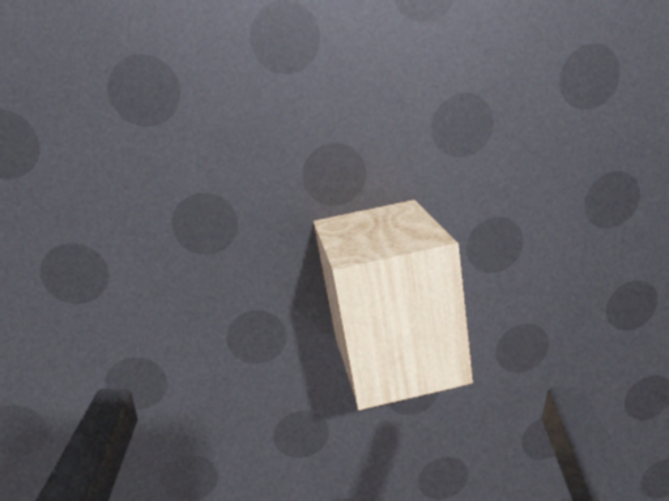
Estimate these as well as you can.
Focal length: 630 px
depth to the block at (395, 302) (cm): 16
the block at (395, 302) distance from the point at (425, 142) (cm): 5
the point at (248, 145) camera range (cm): 18
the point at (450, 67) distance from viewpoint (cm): 18
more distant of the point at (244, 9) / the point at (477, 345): point at (477, 345)
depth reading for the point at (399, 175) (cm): 19
